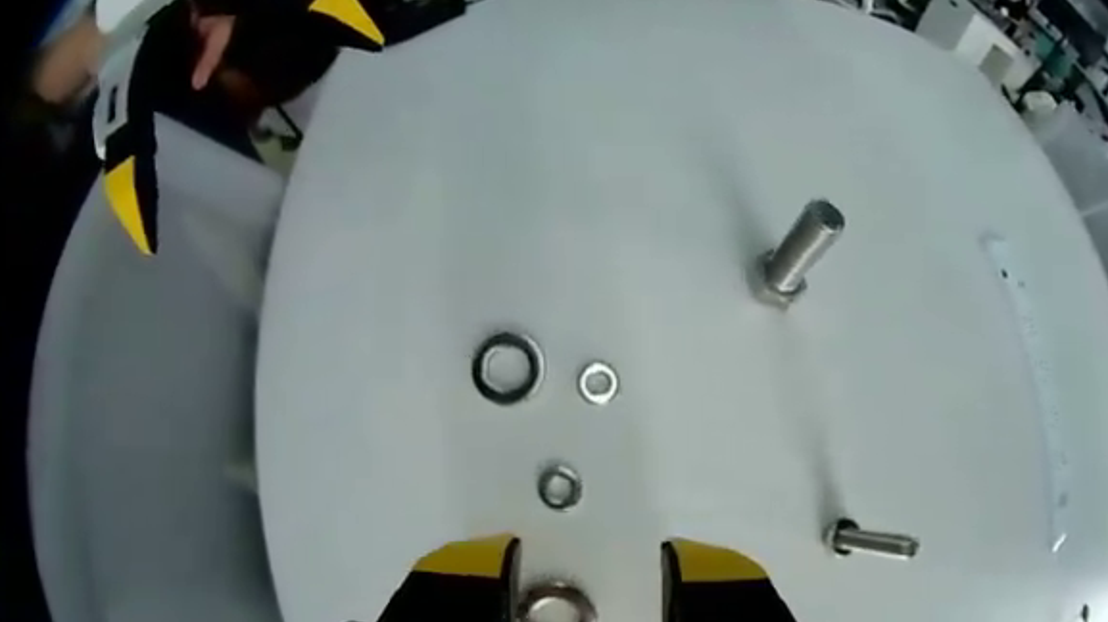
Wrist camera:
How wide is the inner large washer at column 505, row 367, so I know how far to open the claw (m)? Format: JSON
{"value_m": 0.034}
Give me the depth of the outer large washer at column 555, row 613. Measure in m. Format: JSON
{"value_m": 0.157}
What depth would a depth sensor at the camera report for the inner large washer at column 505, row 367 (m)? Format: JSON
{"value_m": 0.190}
